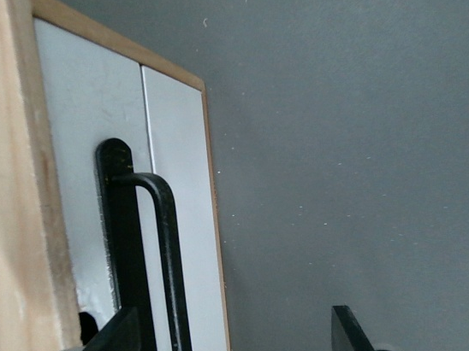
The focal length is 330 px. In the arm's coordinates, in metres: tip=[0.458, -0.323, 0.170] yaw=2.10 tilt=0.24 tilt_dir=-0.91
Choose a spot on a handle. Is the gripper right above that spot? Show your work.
Handle: pixel (118, 178)
Going straight down, the gripper lands at: (289, 242)
Gap right in the image: about -0.074 m
Gap up in the image: about 0.075 m
Image right, in the arm's axes = (cos(yaw), sin(yaw)) = (cos(2.10), sin(2.10)) = (-0.505, 0.863)
Image up, in the arm's axes = (-sin(yaw), cos(yaw)) = (-0.863, -0.505)
Move = gap right * image right + gap up * image up = -0.074 * (-0.505, 0.863) + 0.075 * (-0.863, -0.505) = (-0.027, -0.102) m
Goal = tip + move = (0.458, -0.323) + (-0.027, -0.102) = (0.431, -0.425) m
Length of the move = sqrt((-0.027)^2 + (-0.102)^2) = 0.106 m
Lined up (within 0.02 m)? 0.106 >= 0.02, so no
